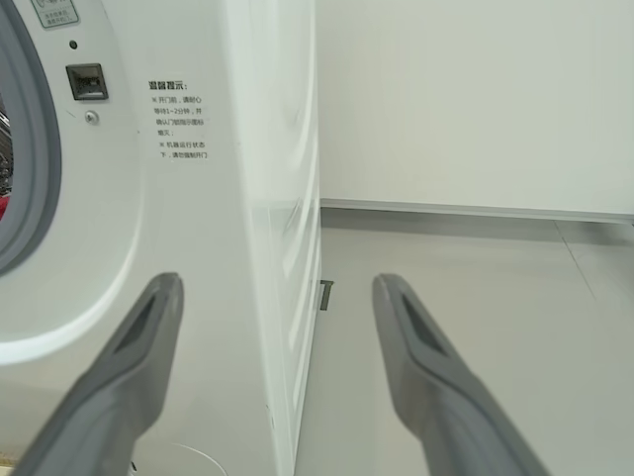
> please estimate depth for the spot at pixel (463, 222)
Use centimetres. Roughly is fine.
About 107 centimetres.
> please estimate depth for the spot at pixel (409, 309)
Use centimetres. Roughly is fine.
About 11 centimetres.
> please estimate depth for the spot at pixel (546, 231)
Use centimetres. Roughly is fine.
About 104 centimetres.
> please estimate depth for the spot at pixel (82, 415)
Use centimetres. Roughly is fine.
About 7 centimetres.
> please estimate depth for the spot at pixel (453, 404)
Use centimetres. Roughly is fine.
About 8 centimetres.
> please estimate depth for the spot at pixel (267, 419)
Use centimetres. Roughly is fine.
About 41 centimetres.
